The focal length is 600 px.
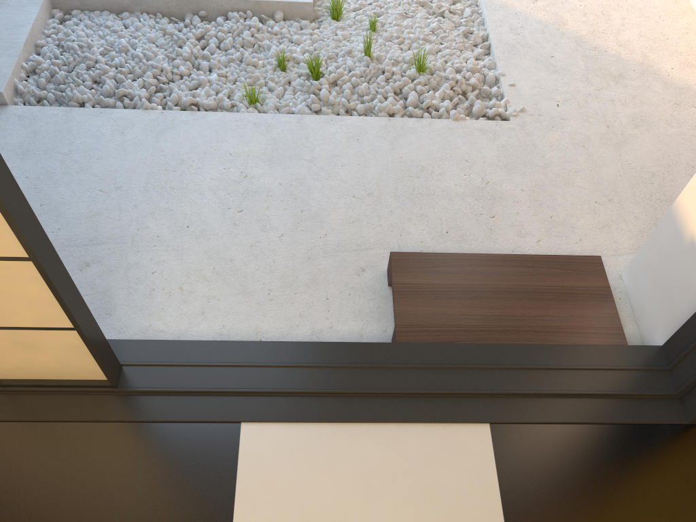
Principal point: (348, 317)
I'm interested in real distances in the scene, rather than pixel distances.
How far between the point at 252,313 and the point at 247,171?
64 cm

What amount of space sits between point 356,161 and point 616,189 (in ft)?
3.29

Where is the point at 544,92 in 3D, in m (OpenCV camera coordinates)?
(0.85, -0.97, 2.60)

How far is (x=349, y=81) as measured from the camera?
258 cm

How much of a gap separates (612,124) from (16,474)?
2.48 meters

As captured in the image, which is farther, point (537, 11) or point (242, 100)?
point (537, 11)

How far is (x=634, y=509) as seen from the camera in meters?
1.51

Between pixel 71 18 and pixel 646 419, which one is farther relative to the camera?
pixel 71 18

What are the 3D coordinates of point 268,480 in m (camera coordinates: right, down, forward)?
(-0.20, 0.41, 1.50)

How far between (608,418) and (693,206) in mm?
645

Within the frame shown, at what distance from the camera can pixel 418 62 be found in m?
2.61

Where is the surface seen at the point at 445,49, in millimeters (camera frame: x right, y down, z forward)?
(449, -1234, 2765)

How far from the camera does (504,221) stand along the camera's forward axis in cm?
218

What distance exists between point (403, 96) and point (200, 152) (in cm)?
90

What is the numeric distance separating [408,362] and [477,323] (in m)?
0.28

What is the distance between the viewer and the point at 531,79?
264 centimetres

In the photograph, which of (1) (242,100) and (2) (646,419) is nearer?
(2) (646,419)

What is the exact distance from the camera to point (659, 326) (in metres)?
1.85

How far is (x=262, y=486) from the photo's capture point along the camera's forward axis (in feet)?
4.90

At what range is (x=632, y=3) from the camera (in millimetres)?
3016

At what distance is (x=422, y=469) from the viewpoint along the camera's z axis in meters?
1.54

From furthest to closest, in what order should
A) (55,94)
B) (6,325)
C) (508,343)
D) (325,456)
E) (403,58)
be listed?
(403,58), (55,94), (508,343), (325,456), (6,325)

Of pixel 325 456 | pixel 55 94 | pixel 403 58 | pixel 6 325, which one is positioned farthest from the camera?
pixel 403 58
